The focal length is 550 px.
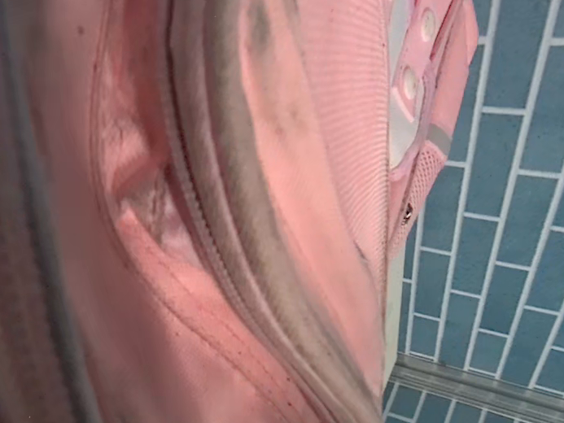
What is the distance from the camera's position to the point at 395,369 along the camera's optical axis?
911mm

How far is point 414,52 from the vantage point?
0.281 meters

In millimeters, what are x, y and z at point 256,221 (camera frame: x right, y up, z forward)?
(-6, -3, 109)

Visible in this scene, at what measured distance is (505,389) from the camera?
2.865 feet

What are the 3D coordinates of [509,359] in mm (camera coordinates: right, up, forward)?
(310, -205, 847)

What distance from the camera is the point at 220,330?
117mm

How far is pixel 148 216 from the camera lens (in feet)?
0.326

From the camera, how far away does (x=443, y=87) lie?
1.140ft

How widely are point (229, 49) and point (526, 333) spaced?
78.7 cm

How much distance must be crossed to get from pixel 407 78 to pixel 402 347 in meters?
0.705

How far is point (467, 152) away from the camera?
660 millimetres

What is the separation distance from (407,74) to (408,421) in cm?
70.6

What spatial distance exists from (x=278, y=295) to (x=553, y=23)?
0.509 m

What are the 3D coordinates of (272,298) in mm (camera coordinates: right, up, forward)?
(-3, -18, 120)

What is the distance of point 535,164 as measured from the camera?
64.2 cm

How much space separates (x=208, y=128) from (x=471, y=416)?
880 mm

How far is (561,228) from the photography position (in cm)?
67.9
